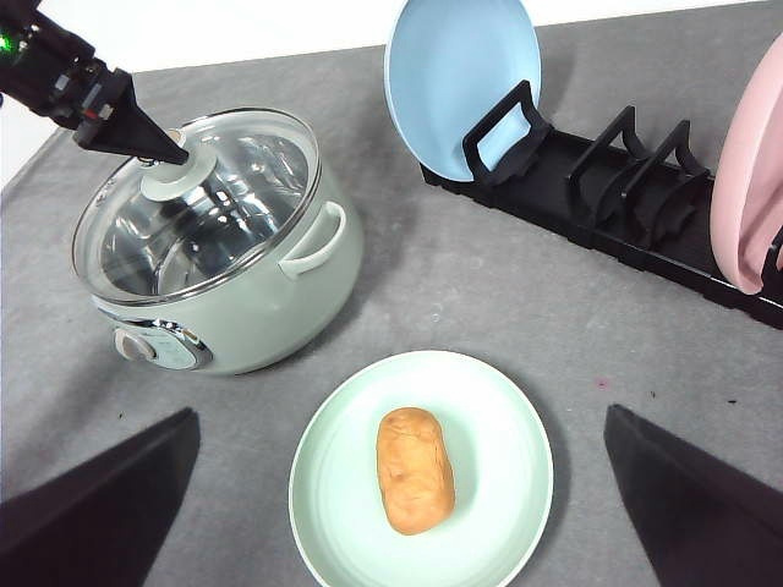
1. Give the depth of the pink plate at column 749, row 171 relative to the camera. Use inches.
12.9 inches
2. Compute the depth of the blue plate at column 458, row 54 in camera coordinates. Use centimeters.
56.8 centimeters
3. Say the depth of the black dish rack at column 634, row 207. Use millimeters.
473 millimeters
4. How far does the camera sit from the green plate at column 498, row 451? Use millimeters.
422 millimeters
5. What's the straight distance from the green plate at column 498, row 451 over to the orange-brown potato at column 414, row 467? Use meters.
0.076 meters
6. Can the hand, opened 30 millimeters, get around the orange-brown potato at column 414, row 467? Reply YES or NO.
NO
